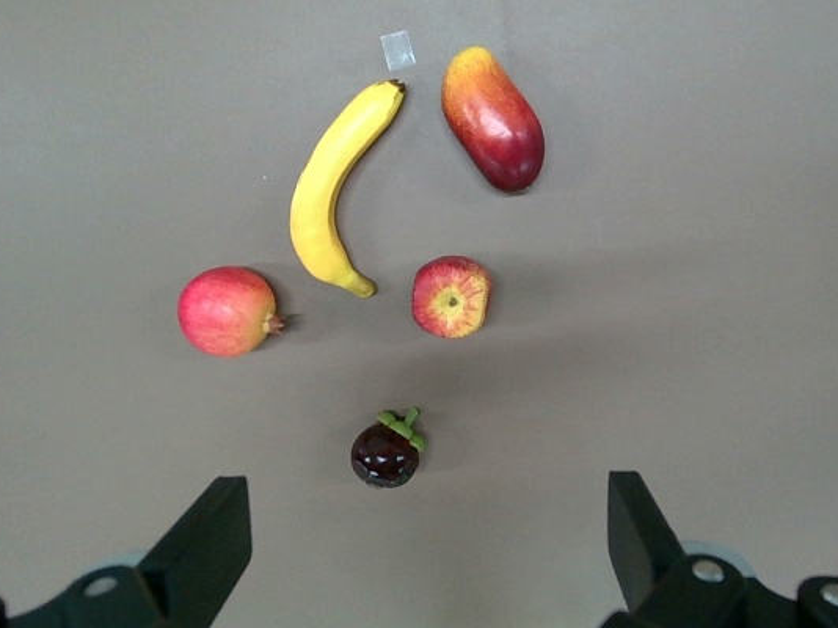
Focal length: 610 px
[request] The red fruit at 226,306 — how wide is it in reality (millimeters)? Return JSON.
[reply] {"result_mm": 76}
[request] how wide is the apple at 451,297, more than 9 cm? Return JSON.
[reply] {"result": false}
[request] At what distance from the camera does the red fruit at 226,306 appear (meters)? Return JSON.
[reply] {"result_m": 0.499}
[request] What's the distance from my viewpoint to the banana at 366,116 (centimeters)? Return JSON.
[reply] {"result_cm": 49.8}
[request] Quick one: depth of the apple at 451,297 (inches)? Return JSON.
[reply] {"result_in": 19.6}
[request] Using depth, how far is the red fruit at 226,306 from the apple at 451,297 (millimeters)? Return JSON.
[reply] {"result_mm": 185}
